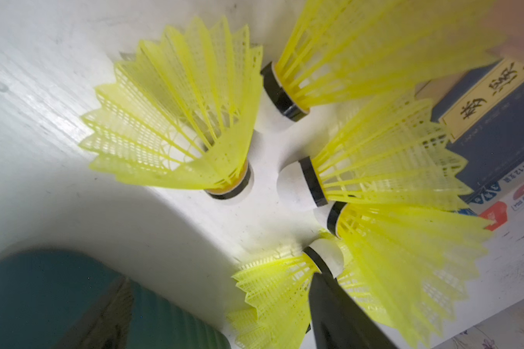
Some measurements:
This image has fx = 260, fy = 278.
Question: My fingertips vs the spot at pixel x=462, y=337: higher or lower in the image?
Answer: higher

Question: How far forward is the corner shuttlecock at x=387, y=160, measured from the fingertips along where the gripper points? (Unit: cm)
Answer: 3.7

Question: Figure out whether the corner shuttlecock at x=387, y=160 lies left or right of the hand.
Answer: right

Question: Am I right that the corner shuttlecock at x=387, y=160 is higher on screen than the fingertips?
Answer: yes

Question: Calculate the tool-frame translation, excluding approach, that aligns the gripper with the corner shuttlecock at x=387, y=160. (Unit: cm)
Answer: 7.3 to the right, then 2.8 up

